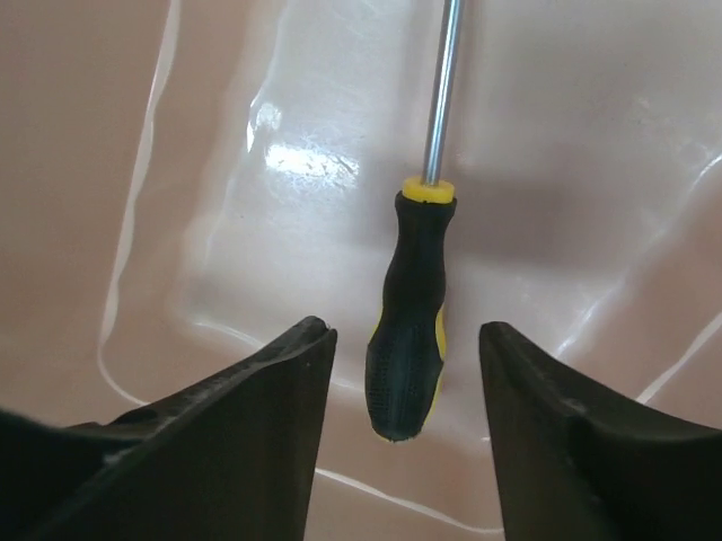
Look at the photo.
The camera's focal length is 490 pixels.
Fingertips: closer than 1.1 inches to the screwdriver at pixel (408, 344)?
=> yep
